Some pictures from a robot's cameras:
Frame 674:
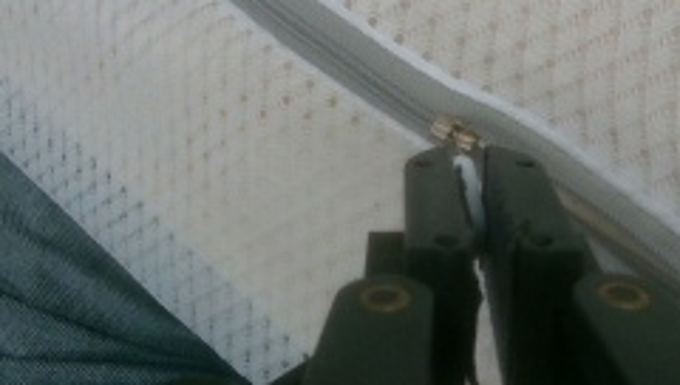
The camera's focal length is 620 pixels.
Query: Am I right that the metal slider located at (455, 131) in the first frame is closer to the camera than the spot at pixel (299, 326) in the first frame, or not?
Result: yes
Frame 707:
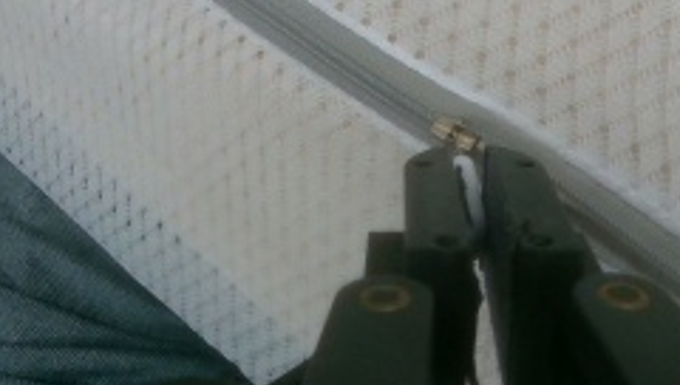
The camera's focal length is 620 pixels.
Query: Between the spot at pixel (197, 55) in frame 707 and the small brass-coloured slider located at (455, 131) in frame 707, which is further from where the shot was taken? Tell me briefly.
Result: The spot at pixel (197, 55) in frame 707 is further away.
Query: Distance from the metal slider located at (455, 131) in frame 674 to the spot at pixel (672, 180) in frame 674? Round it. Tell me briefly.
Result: About 2 in, straight-line.
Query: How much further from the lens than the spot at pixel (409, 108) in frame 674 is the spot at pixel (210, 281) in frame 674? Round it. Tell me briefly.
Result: Close to 1 in.
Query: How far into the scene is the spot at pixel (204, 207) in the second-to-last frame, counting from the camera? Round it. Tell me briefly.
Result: Around 7 in.
